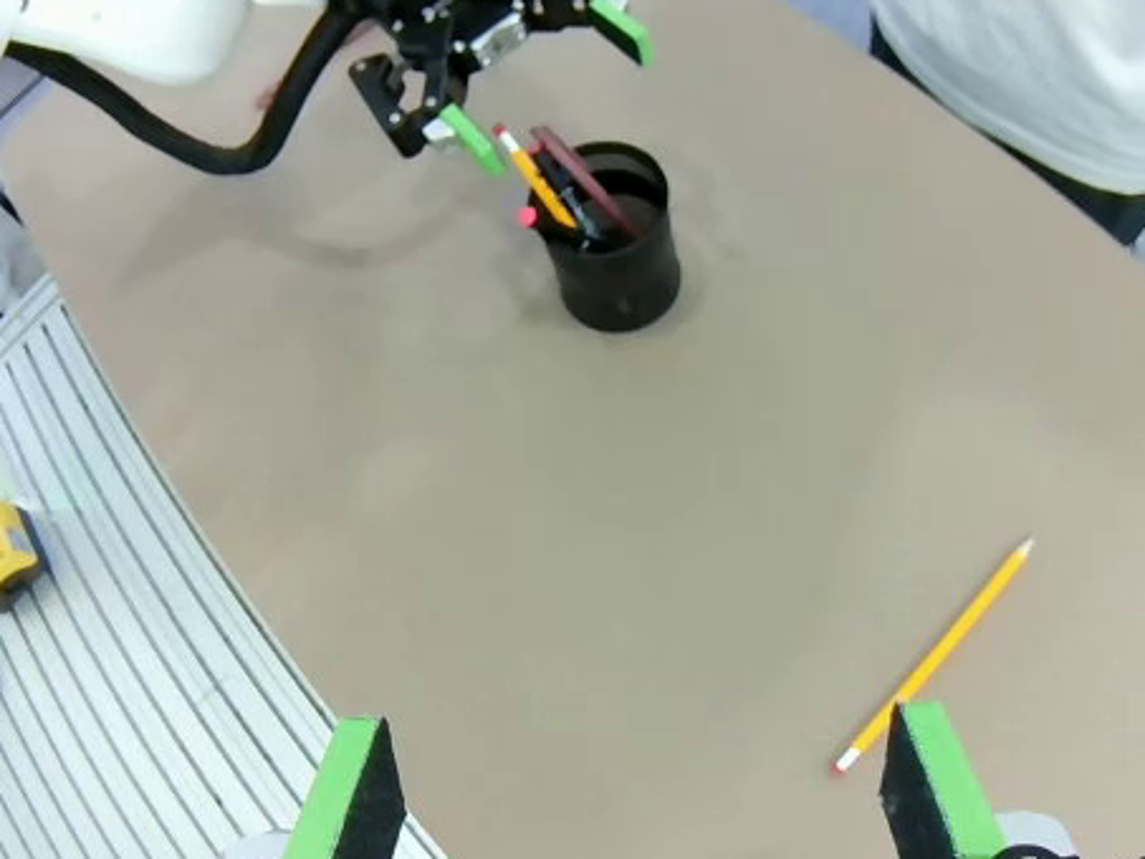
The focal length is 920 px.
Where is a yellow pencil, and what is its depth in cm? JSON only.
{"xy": [1012, 564], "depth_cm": 51.5}
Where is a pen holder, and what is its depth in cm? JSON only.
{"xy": [623, 274], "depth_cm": 53.0}
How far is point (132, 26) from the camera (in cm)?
43.6
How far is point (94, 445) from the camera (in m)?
0.780
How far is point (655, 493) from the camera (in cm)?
56.0
